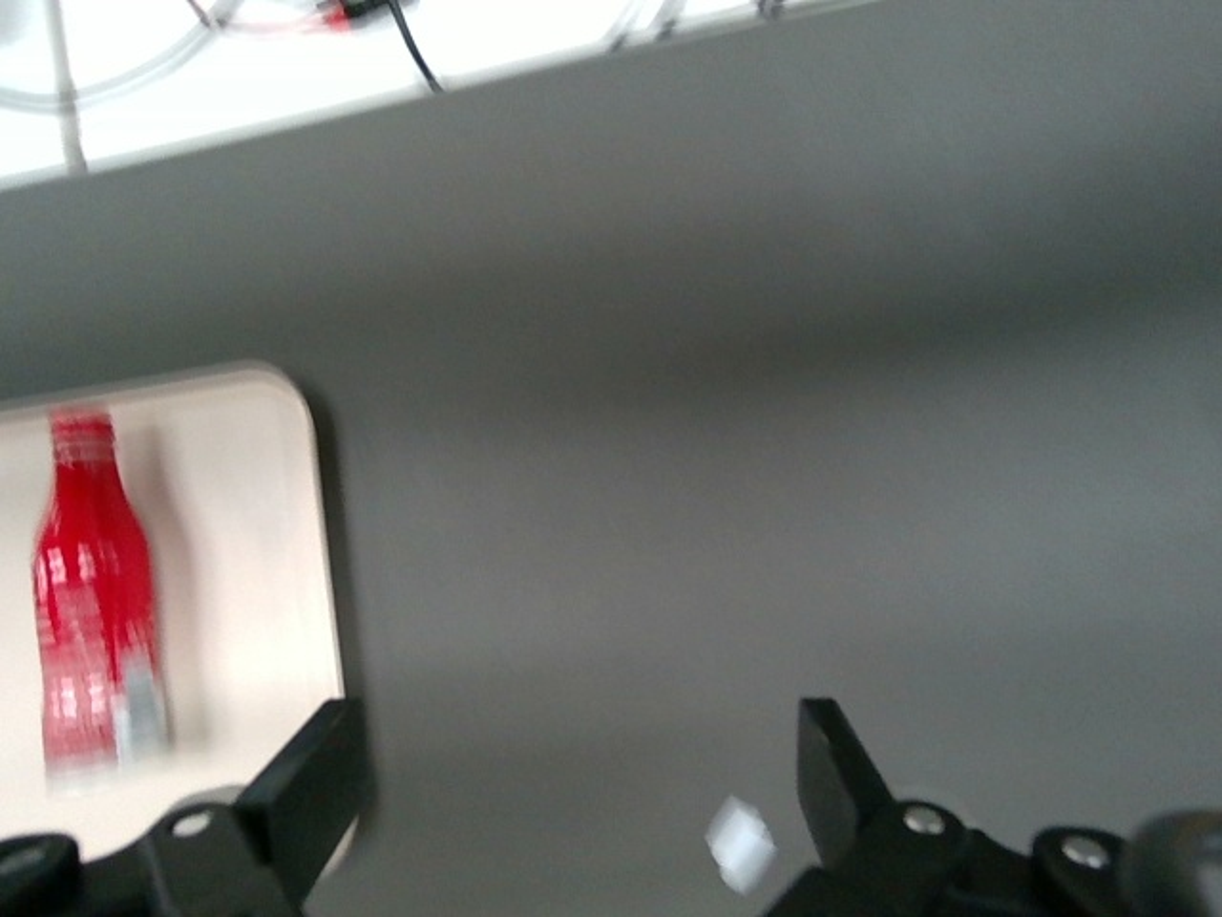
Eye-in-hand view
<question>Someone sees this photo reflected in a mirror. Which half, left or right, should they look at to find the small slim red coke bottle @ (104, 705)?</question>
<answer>right</answer>
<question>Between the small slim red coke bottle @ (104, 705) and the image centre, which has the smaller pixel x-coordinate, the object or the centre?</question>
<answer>the object</answer>
